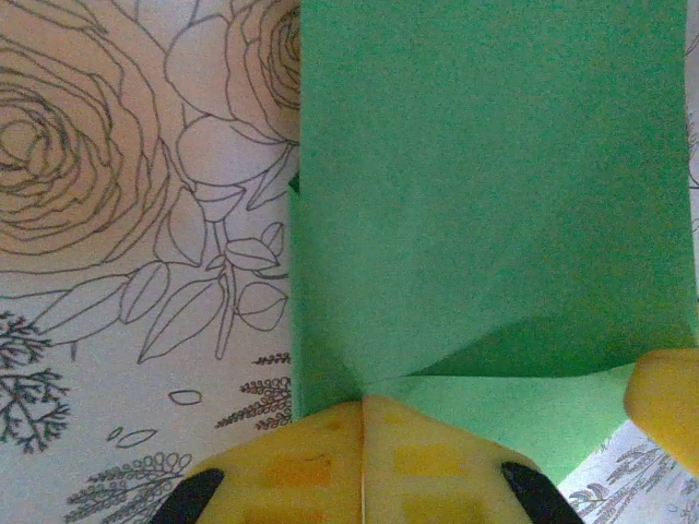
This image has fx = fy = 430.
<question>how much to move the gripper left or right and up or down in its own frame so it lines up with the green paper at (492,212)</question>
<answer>right: 28 mm, up: 42 mm</answer>
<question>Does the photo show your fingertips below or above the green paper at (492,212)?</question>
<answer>below</answer>
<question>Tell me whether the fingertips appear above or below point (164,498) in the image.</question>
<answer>above</answer>
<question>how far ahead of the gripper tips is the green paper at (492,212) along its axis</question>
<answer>18 mm</answer>
